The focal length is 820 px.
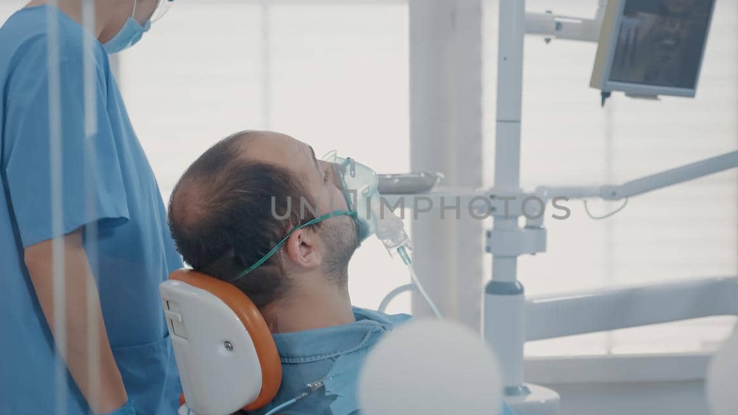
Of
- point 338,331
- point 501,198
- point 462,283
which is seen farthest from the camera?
point 462,283

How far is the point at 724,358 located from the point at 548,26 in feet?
4.41

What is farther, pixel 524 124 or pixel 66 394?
pixel 524 124

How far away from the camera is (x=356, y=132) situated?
1.71 metres

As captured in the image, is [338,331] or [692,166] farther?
[692,166]

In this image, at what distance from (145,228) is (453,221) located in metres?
1.28

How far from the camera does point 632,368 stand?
7.77ft

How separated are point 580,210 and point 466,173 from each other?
0.40 meters

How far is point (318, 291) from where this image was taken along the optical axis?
42.0 inches

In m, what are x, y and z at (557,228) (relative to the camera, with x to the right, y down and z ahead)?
(0.56, 0.06, 2.42)

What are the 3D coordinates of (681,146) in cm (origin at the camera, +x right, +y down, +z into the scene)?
(94, -18, 242)

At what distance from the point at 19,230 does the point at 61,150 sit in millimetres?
114

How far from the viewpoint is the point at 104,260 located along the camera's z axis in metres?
1.13

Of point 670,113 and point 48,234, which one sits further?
point 670,113

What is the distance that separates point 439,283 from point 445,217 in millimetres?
189

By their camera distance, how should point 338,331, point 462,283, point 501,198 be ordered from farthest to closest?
point 462,283, point 501,198, point 338,331

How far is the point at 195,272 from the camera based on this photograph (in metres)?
1.01

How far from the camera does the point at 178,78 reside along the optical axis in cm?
144

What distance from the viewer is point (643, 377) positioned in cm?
238

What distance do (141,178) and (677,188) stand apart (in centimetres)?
174

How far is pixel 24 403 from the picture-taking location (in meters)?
1.11

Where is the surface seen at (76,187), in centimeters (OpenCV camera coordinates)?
(-37, -3, 108)

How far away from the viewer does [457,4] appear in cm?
225
